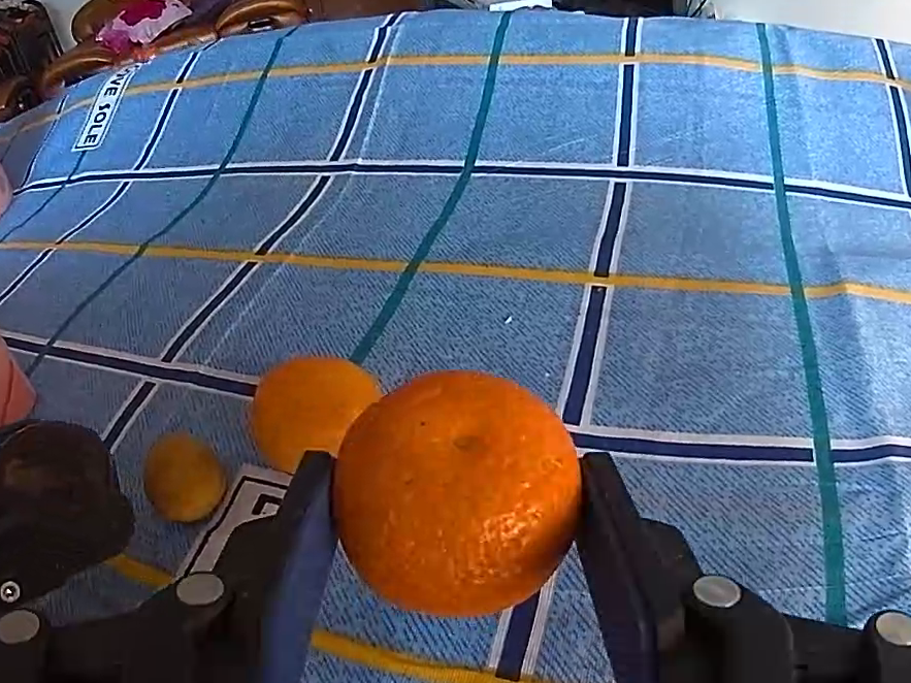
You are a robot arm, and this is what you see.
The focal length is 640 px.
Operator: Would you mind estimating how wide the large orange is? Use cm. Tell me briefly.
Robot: I'd say 4.2 cm.
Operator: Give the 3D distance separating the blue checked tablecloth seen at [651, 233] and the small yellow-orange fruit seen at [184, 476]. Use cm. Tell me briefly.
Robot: I'd say 20.5 cm.
